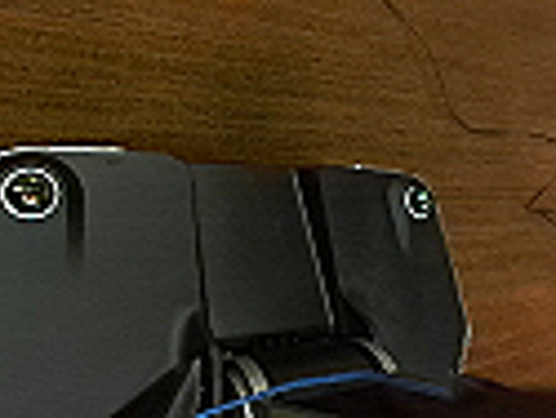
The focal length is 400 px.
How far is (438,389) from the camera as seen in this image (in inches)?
9.99

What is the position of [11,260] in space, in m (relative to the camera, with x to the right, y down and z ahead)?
(-0.266, 0.051, 0.389)

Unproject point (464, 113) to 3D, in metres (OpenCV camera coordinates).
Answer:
(0.490, -0.252, 1.089)

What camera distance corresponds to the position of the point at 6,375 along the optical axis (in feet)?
1.21

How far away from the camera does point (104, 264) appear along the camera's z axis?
0.43 meters

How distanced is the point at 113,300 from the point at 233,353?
0.14 m

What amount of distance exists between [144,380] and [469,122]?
40.46 inches

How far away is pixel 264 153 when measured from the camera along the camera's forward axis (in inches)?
29.17

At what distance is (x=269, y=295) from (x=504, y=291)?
0.78 metres

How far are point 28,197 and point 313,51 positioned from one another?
2.482ft

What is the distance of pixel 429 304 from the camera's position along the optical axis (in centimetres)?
62.3

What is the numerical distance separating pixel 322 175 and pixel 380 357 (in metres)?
0.26

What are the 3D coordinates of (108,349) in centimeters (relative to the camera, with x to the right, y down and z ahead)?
(-17.5, 14.6, 41.0)

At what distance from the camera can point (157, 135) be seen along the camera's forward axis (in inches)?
26.71

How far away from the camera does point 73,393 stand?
39.0cm

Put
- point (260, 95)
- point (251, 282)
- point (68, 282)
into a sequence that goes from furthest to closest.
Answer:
point (260, 95)
point (251, 282)
point (68, 282)

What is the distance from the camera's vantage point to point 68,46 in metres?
0.76

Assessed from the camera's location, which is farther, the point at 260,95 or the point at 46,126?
the point at 260,95

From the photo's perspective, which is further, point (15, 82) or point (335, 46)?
point (335, 46)

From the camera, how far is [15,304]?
15.11 inches

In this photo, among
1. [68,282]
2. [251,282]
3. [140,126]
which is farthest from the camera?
[140,126]

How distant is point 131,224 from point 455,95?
97.5cm

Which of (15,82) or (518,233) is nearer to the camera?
(15,82)
